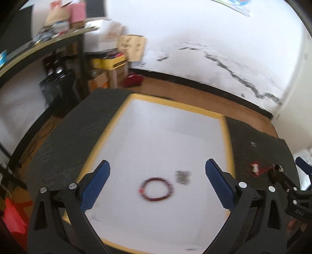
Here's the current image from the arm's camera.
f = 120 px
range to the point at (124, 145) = 31 centimeters
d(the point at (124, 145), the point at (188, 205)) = 22 centimeters
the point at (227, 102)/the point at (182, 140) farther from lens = the point at (227, 102)
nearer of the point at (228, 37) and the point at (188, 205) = the point at (188, 205)
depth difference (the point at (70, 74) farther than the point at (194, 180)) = 43 centimeters
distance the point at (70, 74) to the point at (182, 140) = 95 centimeters
